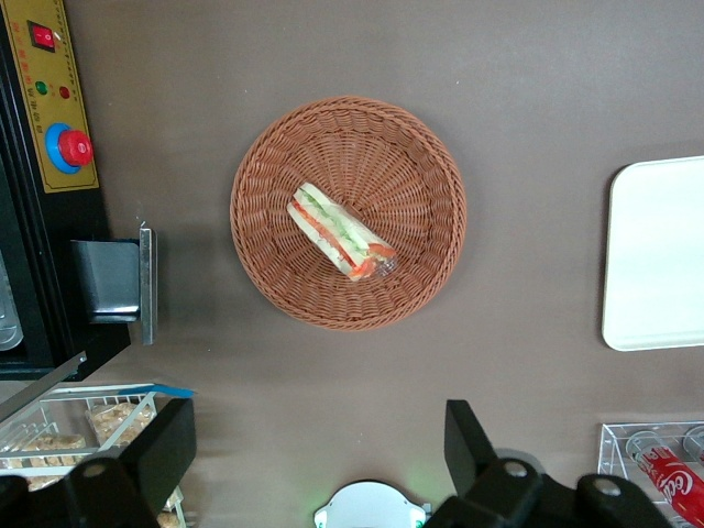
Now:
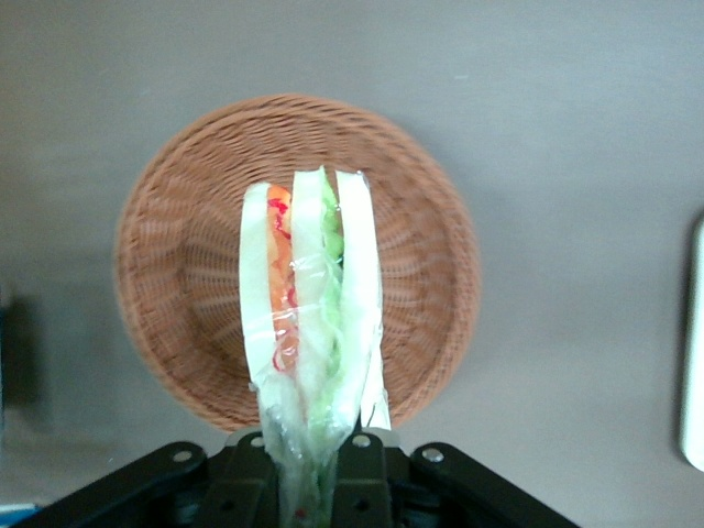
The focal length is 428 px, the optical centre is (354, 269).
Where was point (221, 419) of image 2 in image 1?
[298, 310]
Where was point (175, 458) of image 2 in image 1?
on the gripper
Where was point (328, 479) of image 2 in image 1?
moved
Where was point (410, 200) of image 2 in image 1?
[422, 164]
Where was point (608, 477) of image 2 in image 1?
[555, 358]
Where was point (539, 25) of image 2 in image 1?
[507, 49]
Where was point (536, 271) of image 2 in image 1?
[505, 213]
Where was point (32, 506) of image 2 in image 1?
[152, 384]
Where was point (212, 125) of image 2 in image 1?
[299, 115]
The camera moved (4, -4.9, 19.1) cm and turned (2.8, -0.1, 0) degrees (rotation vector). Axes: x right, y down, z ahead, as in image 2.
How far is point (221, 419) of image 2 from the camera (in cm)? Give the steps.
In image 1: (298, 310)
Lens distortion: small
Corrected for the turn = (298, 310) rotated by (-2.8, 0.1, 0) degrees = (298, 331)
Disparity in y = 331 - 419 = -88 px
Pixels from centre = 331 - 269 = 62 px
Depth = (focal length * move down - pixels from centre * move ahead) / disparity = (428 * (-4.9) - 62 * 19.1) / (-88) = (-2097.2 - 1184.2) / (-88) = -3281.4 / (-88) = 37.3 cm
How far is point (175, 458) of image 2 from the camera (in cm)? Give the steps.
In image 1: it moves with the camera, so can't triangulate
Depth: about 10.6 cm
